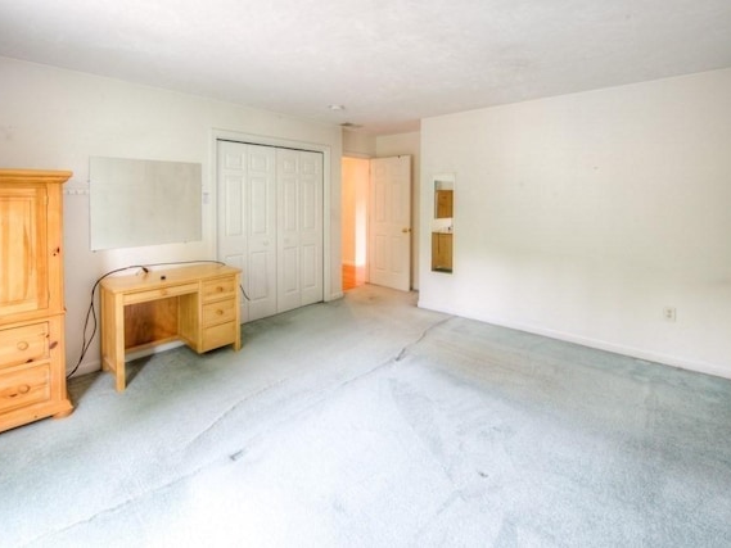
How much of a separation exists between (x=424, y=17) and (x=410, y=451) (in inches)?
93.5

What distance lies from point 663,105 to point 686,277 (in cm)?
138

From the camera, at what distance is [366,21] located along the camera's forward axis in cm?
234

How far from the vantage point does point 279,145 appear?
184 inches

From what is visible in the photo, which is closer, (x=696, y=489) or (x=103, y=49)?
(x=696, y=489)

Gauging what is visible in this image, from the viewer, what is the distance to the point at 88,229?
3318 mm

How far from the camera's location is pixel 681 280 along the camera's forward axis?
328 centimetres

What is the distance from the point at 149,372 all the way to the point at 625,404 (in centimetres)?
348

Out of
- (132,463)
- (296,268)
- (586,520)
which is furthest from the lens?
(296,268)

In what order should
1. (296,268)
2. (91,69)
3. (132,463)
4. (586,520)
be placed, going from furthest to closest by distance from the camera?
(296,268), (91,69), (132,463), (586,520)

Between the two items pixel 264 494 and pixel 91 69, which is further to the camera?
pixel 91 69

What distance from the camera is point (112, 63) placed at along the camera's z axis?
3.03m

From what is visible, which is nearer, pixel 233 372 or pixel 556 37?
pixel 556 37

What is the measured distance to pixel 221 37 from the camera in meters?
2.57

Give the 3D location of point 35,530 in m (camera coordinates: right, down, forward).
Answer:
(-1.35, 1.05, 1.74)

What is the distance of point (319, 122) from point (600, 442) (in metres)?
4.33

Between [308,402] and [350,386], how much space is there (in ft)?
1.14

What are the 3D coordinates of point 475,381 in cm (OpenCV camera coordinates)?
(83, 81, 311)

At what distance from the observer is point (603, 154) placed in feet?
11.8

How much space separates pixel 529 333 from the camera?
4217 millimetres

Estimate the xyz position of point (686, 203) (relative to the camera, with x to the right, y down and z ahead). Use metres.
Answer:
(2.53, -0.55, 3.20)

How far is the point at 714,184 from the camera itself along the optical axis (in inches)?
121

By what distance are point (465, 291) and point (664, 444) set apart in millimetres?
2631
